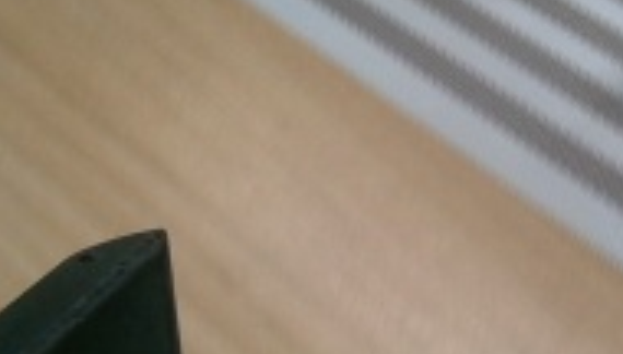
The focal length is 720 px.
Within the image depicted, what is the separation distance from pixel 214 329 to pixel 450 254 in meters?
0.063

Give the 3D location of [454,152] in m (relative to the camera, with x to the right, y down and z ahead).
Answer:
(0.041, -0.007, 0.202)

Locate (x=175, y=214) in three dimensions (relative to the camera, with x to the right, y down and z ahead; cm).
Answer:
(-3.6, 1.1, 20.2)

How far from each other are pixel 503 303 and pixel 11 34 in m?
0.175

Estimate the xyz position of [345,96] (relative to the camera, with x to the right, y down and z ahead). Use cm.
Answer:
(1.1, -2.4, 21.7)

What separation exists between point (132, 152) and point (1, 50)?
0.201 ft

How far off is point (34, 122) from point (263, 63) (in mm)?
69

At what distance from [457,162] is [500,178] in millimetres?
13

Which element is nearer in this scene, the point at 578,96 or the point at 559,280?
the point at 559,280

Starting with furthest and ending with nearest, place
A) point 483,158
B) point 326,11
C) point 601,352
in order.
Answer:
point 326,11, point 483,158, point 601,352

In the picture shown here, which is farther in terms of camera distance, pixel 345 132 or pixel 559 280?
pixel 345 132

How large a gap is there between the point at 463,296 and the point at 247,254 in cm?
5.8

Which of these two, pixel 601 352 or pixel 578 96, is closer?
pixel 601 352

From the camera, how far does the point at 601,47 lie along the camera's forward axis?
21.8cm

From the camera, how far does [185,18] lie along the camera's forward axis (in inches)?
9.51

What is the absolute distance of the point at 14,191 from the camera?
0.212 m

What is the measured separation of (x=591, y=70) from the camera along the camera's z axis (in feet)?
0.698

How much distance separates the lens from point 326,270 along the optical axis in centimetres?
18.8

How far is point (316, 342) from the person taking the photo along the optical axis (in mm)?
177

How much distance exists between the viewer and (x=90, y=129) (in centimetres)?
22.1

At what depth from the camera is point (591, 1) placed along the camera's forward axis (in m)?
0.228

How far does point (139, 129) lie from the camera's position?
0.219 meters

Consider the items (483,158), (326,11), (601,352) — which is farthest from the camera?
(326,11)
